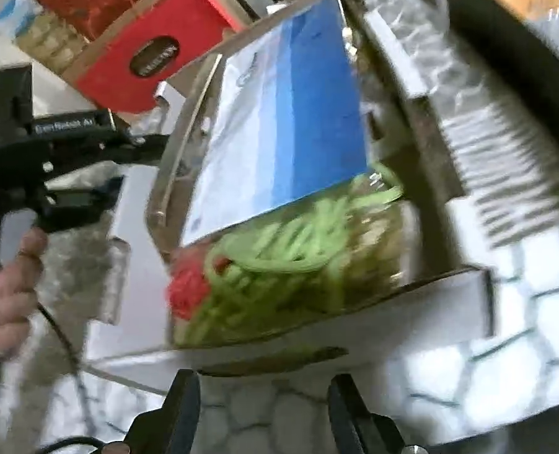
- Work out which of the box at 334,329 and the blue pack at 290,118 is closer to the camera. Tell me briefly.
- Should be the box.
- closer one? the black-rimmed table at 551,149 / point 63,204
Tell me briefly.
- The black-rimmed table at 551,149 is the nearer one.
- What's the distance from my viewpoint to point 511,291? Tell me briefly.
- Around 137 millimeters.
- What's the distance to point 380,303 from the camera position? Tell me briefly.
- The camera is 104 millimeters from point 380,303.
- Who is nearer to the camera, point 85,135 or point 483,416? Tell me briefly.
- Point 483,416, by the look of it.
